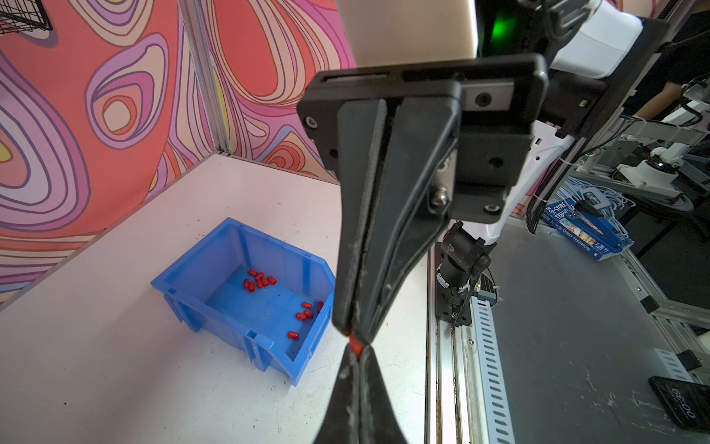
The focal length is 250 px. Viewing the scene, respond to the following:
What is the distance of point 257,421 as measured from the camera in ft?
1.15

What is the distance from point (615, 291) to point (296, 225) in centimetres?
79.8

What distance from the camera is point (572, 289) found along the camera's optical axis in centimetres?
59.2

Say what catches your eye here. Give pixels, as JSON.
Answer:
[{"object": "bin", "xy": [191, 292]}]

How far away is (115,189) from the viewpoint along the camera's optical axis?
22.81 inches

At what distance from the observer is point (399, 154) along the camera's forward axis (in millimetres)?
89

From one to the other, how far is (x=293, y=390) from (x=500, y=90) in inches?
17.26

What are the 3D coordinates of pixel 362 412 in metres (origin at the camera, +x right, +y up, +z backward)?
(0.002, -0.049, -0.067)

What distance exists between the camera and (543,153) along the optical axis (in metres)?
0.37

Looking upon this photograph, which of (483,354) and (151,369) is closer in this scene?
(151,369)

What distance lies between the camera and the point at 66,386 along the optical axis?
35.3 centimetres

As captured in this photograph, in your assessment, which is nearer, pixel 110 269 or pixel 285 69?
pixel 110 269

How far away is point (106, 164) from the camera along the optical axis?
0.55m

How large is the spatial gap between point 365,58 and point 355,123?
34 mm

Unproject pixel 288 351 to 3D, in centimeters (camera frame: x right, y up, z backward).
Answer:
(-11.5, -21.0, -41.9)

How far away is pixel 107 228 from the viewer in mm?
577

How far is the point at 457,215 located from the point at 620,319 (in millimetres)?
709

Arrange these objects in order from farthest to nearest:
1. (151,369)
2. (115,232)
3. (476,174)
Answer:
1. (115,232)
2. (151,369)
3. (476,174)
